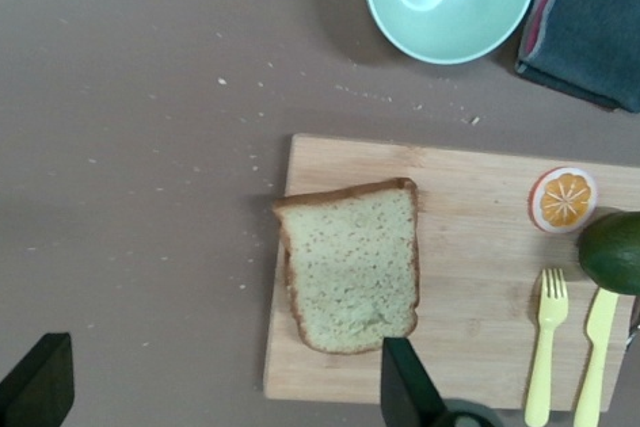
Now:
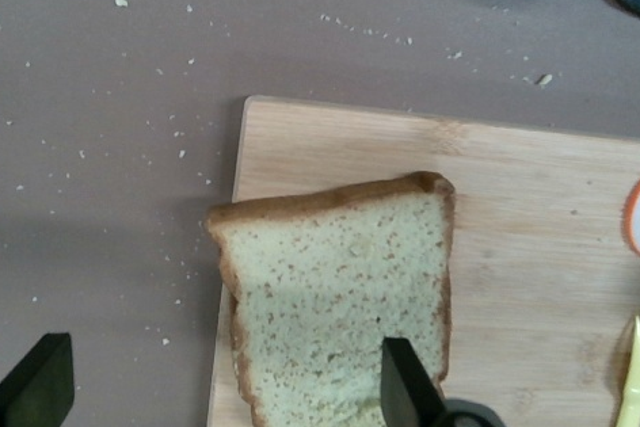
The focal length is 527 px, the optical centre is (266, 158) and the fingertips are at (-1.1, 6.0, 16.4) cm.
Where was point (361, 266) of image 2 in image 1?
[363, 233]
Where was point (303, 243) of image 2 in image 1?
[328, 219]
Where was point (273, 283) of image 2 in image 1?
[311, 243]
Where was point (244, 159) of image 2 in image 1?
[292, 170]
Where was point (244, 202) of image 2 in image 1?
[292, 196]
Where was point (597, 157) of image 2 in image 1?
[508, 167]
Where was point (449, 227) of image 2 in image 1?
[415, 209]
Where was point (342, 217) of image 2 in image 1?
[351, 204]
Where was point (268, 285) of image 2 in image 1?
[308, 244]
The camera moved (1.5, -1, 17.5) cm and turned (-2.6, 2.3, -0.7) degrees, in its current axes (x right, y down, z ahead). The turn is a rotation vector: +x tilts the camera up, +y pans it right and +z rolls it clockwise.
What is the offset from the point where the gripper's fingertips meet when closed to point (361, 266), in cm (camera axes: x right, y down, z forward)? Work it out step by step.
In image 1: (363, 233)
Lens distortion: small
Corrected for the turn = (363, 233) rotated by (2.6, -2.3, 0.7) degrees = (340, 209)
Disparity in y = 209 - 266 = -57 px
Pixels from centre = 209 - 158 = 51 px
Depth = (focal length · move down - pixels from centre · move ahead) / disparity = (527 · (-1) - 51 · 17.5) / (-57) = (-527 - 892.5) / (-57) = -1419.5 / (-57) = 24.9 cm
Right of the camera = (x - centre x) · depth / focal length = (361 - 266) · 24.9 / 527 = 4.5 cm
Down from the camera = (y - centre y) · depth / focal length = (266 - 158) · 24.9 / 527 = 5.1 cm
From the fingertips = (right, down, depth) - fingertips = (4.5, 5.1, 24.9) - (-1.1, 6.0, 16.4) = (5.6, -0.9, 8.5) cm
Is that point where the fingertips would close? no
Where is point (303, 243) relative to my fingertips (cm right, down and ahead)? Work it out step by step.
In image 1: (328, 219)
Lens distortion: small
Corrected for the turn = (328, 219) rotated by (2.6, -2.3, 0.7) degrees = (306, 195)
Disparity in y = 195 - 243 = -48 px
Pixels from centre = 195 - 158 = 37 px
Depth = (focal length · move down - pixels from centre · move ahead) / disparity = (527 · (-1) - 37 · 17.5) / (-48) = (-527 - 647.5) / (-48) = -1174.5 / (-48) = 24.5 cm
Right of the camera = (x - centre x) · depth / focal length = (303 - 266) · 24.5 / 527 = 1.7 cm
Down from the camera = (y - centre y) · depth / focal length = (243 - 158) · 24.5 / 527 = 4.0 cm
From the fingertips = (right, down, depth) - fingertips = (1.7, 4.0, 24.5) - (-1.1, 6.0, 16.4) = (2.8, -2.0, 8.1) cm
Is that point where the fingertips would close? no
